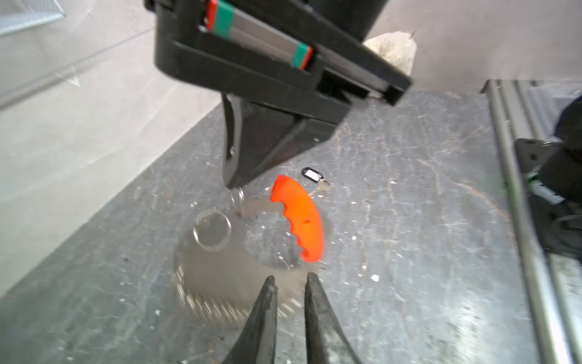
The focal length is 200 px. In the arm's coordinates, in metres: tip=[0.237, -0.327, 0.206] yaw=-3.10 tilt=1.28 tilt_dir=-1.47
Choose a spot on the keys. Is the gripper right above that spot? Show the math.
Keys: pixel (316, 180)
Where the gripper would land: (324, 352)
Error right in the image ≈ 0.018 m, after correcting for the viewing angle (in raw pixels, the point is left of the landing spot)
Error up in the image ≈ 0.236 m
Image right, in the arm's axes = (cos(yaw), sin(yaw)) = (cos(-3.10), sin(-3.10)) = (-0.999, -0.042)
Image up, in the arm's axes = (-sin(yaw), cos(yaw)) = (0.042, -0.999)
Move = error right × image right + error up × image up = 0.018 × (-0.999, -0.042) + 0.236 × (0.042, -0.999) = (-0.008, -0.237) m
New position = tip + move = (0.237, -0.327) + (-0.008, -0.237) = (0.229, -0.564) m
Distance to move = √((-0.008)² + (-0.237)²) = 0.237 m
Lined up (within 0.02 m)? 0.237 ≥ 0.02, so no
